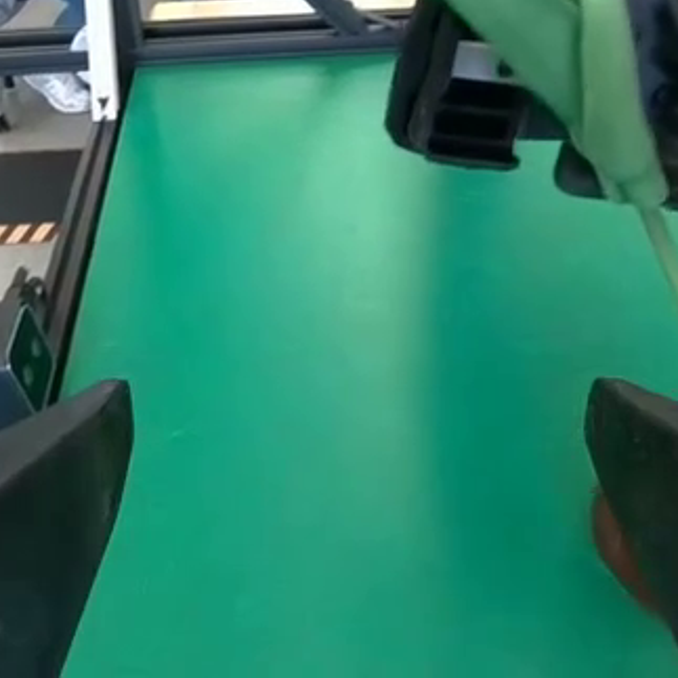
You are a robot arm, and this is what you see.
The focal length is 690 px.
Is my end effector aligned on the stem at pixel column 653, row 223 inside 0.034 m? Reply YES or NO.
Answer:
NO
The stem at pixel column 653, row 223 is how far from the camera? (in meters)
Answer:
0.181 m
